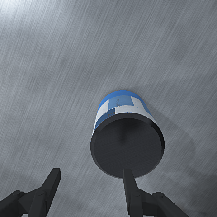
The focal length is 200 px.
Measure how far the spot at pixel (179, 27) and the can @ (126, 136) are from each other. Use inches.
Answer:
That's roughly 6.7in.
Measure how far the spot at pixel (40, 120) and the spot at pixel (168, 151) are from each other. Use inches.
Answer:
That's roughly 8.1in.
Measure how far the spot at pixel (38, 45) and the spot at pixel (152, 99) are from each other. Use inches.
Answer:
That's roughly 7.0in.
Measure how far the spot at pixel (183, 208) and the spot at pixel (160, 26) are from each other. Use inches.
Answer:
That's roughly 12.0in.
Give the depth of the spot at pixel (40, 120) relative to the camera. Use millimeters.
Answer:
Around 303mm.
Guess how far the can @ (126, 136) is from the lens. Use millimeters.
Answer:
It's about 188mm away.
